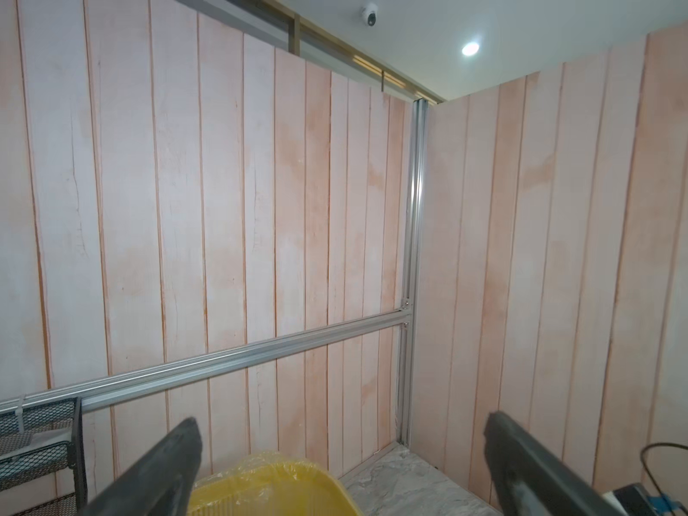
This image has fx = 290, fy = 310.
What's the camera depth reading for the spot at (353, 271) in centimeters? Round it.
It's about 75 centimetres away.
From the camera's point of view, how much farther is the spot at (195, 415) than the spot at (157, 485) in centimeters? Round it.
Depth difference is 45 centimetres.
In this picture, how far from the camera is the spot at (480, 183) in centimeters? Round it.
Approximately 73 centimetres.
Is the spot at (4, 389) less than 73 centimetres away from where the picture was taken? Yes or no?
yes
